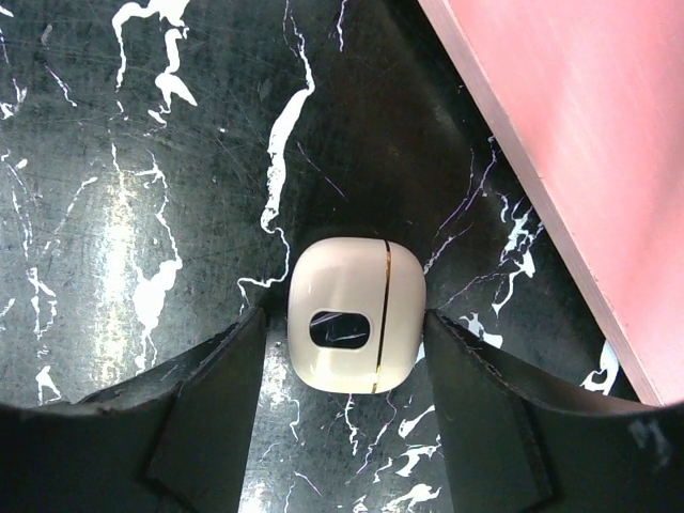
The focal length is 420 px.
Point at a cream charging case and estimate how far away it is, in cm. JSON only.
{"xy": [357, 289], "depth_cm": 12.8}
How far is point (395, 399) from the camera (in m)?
0.17
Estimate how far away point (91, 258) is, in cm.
14.3
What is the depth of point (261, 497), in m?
0.17
